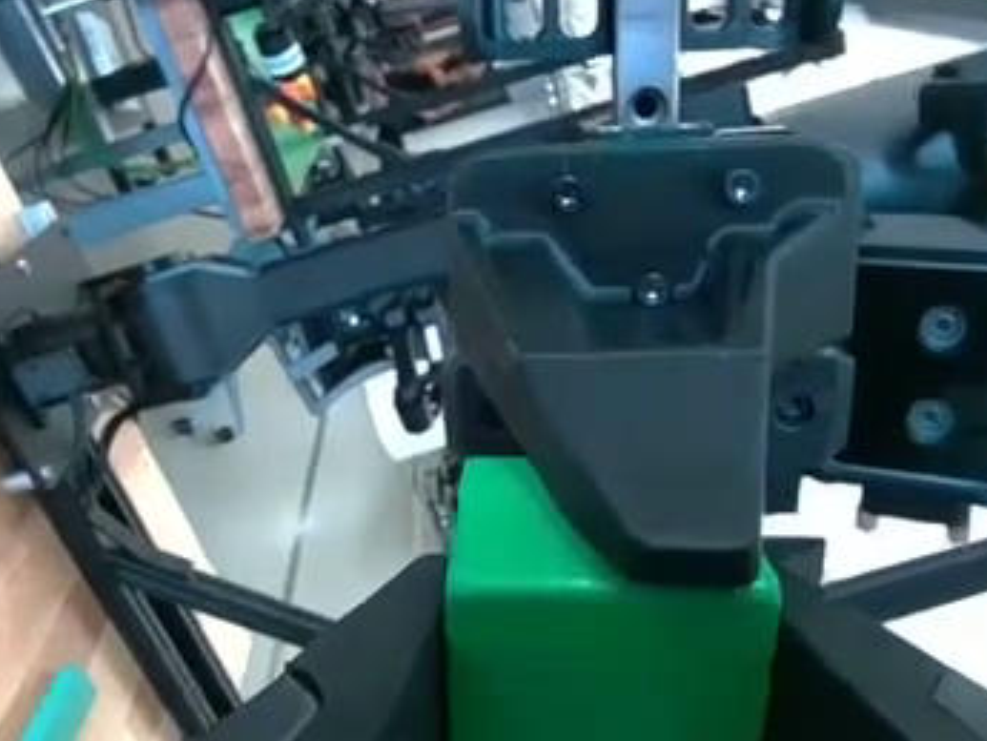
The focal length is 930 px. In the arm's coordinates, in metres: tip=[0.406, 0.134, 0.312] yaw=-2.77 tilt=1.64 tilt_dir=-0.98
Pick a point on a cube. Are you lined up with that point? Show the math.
Cube: at (610, 665)
Where the gripper would land if lowered straight down: left of the picture
Offset right in the picture ≈ -0.001 m
Offset up in the picture ≈ -0.022 m
Picture right, in the arm's axes = (cos(yaw), sin(yaw)) = (cos(-2.77), sin(-2.77)) = (-0.932, -0.363)
Picture up, in the arm's axes = (-sin(yaw), cos(yaw)) = (0.363, -0.932)
Move = offset right · picture right + offset up · picture up = -0.001 · (-0.932, -0.363) + (-0.022) · (0.363, -0.932) = (-0.007, 0.021) m
Target = tip + move = (0.406, 0.134) + (-0.007, 0.021) = (0.399, 0.155) m
Distance to move = √((-0.007)² + 0.021²) = 0.022 m
Lined up (within 0.02 m)? 0.022 ≥ 0.02, so no
